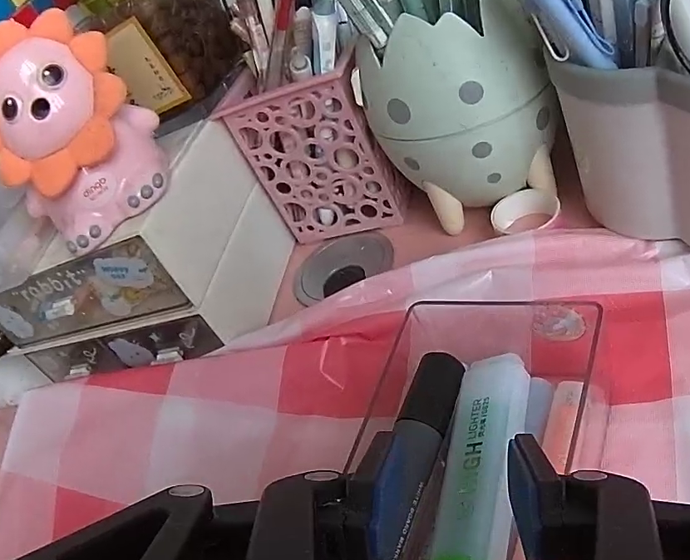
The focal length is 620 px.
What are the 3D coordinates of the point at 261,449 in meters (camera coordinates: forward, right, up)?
(0.263, -0.038, -0.073)

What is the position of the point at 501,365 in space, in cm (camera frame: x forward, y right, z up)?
(20.9, 5.4, -3.0)

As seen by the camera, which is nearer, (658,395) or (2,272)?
(658,395)

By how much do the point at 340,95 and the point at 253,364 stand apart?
132 mm

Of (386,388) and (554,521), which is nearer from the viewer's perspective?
(554,521)

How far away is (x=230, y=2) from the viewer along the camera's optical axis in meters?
0.332

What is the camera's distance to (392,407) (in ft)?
0.848

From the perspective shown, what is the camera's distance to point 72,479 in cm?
27.7

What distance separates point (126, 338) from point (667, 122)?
0.880 ft

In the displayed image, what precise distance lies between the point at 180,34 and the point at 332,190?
11.8 centimetres

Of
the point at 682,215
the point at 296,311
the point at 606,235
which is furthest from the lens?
the point at 296,311

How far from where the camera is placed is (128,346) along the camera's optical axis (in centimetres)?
31.1

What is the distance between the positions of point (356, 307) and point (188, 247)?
8.3 cm

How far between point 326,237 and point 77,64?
0.580 feet

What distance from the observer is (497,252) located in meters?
0.274

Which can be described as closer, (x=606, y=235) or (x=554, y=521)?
(x=554, y=521)

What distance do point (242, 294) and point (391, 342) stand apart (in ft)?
0.285

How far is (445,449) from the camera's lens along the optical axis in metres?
0.200

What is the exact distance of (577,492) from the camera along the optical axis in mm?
91

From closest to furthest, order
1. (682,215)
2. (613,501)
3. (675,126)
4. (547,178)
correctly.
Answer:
(613,501), (675,126), (682,215), (547,178)

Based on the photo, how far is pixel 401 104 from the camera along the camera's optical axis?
26.5cm

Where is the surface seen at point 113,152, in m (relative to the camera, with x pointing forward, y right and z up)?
(0.254, -0.102, 0.055)

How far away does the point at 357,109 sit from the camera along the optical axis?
11.86 inches
